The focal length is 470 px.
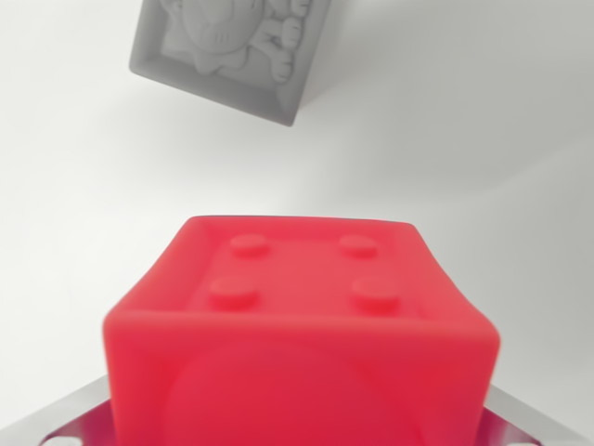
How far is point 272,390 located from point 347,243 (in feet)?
0.112

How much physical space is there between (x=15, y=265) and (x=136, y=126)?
0.091 metres

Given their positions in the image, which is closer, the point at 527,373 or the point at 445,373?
the point at 445,373

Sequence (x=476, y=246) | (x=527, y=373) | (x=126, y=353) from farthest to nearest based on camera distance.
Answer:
(x=527, y=373) > (x=476, y=246) > (x=126, y=353)

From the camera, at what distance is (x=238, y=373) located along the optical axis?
0.068 meters

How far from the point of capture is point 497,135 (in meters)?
0.204

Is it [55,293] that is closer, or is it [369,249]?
[369,249]

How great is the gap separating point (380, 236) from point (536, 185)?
5.56 inches

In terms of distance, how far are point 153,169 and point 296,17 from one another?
0.327 ft

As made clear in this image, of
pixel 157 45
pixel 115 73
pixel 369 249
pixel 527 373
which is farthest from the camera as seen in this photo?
pixel 527 373

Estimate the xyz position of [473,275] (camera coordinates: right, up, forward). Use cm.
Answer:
(8.0, -2.4, 22.3)

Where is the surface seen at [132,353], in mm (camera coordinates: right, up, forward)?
(-24, -18, 67)

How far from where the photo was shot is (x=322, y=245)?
0.095 m

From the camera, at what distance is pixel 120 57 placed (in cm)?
19.5

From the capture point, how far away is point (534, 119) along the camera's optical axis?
0.202 metres

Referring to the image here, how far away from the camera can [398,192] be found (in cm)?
21.1

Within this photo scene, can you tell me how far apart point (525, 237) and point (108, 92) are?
0.641 ft

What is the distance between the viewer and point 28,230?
218 mm

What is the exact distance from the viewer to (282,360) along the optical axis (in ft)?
0.221

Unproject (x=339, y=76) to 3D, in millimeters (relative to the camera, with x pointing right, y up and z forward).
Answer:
(15, 62, 197)

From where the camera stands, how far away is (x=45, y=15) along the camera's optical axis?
0.626 feet

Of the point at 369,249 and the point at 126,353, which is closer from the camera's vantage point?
the point at 126,353

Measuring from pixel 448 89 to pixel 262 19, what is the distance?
0.300 ft
